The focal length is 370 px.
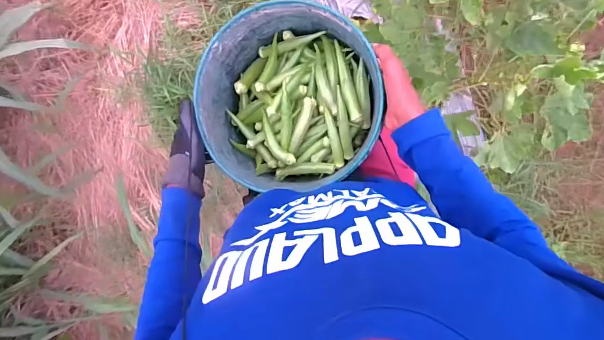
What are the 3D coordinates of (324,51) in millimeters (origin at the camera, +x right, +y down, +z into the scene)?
(38, -201, 622)

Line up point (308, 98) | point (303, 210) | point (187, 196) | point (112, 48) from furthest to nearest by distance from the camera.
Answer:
point (112, 48) > point (308, 98) > point (187, 196) > point (303, 210)

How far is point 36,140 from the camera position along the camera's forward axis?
1.620 metres

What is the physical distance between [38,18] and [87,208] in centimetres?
80.9

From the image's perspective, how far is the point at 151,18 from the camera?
1.312 metres

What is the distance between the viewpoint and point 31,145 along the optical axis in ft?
5.362

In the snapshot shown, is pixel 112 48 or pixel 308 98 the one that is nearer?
pixel 308 98

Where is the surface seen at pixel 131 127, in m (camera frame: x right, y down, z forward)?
(-0.686, -0.172, 1.476)

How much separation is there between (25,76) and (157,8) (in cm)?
70.4

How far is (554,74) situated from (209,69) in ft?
2.045

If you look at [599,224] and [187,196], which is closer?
[187,196]

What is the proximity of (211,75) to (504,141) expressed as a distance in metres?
0.634

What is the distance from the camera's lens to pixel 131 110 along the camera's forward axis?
1463mm

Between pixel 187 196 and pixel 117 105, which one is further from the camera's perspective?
pixel 117 105

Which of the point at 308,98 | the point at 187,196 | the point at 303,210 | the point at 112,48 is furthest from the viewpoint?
the point at 112,48

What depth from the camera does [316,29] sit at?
63.1cm

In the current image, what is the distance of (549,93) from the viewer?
0.795 meters

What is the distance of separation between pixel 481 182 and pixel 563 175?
125.0 cm

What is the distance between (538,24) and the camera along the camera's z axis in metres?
0.719

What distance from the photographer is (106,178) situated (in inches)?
60.49

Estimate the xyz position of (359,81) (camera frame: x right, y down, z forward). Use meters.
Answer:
(0.095, -0.146, 0.609)

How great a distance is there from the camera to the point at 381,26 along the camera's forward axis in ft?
2.661

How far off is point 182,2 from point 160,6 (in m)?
0.089
